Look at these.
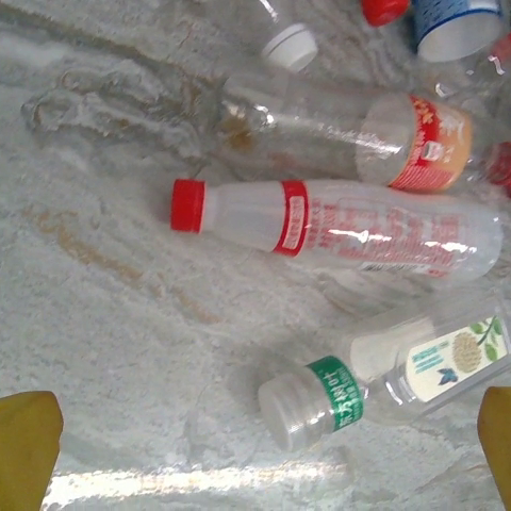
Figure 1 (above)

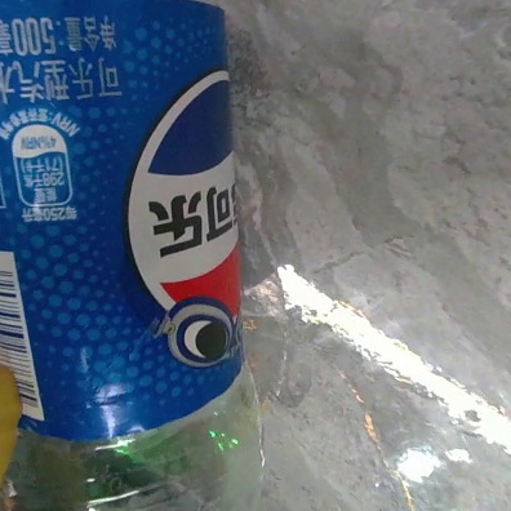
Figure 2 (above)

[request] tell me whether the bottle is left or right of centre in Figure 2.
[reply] Left.
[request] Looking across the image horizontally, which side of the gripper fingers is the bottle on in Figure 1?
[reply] Right.
